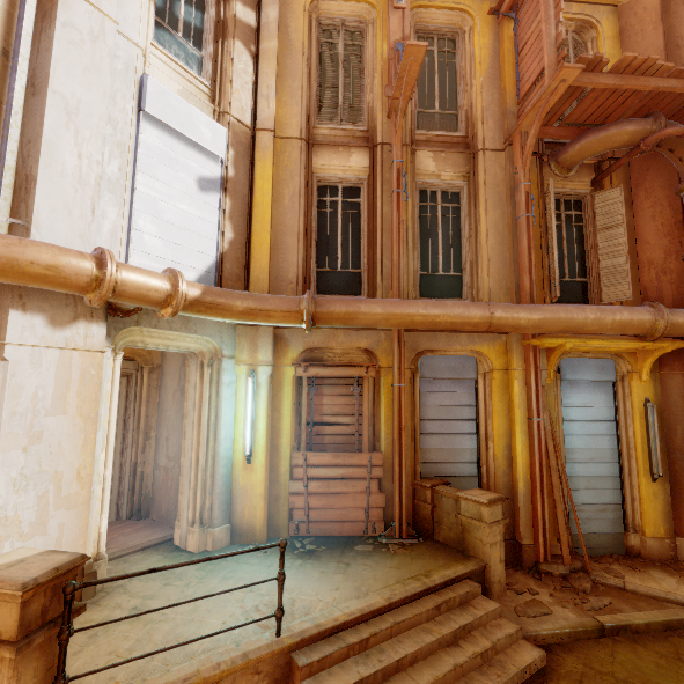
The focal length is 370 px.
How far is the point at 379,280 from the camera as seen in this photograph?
757cm

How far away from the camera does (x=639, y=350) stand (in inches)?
293

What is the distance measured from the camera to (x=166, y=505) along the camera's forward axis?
23.9 ft

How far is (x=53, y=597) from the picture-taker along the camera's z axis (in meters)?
3.00

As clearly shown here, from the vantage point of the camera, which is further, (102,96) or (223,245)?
(223,245)

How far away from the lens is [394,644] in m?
4.28

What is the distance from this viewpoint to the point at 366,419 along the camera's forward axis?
7.08 metres

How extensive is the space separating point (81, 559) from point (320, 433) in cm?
437

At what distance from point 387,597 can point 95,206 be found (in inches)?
254

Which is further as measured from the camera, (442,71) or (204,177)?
(442,71)

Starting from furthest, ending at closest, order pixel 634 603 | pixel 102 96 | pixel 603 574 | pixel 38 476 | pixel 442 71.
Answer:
pixel 442 71
pixel 603 574
pixel 634 603
pixel 102 96
pixel 38 476

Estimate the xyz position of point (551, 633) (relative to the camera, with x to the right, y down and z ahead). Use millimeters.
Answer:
(2834, 3953, 4972)

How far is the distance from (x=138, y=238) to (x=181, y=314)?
4.35ft

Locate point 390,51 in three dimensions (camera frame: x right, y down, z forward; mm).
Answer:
(983, -5895, 7617)

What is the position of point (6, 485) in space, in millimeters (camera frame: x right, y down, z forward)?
(-3631, 1554, 3962)

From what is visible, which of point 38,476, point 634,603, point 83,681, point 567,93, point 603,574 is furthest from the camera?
point 567,93

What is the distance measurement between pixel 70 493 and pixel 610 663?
275 inches

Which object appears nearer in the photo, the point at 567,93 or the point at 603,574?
the point at 603,574

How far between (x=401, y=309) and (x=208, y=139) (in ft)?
14.9

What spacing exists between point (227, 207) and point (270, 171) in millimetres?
1265

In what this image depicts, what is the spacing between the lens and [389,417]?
713 centimetres

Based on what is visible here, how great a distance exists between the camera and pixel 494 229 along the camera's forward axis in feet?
25.9

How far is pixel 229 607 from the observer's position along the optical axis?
453cm
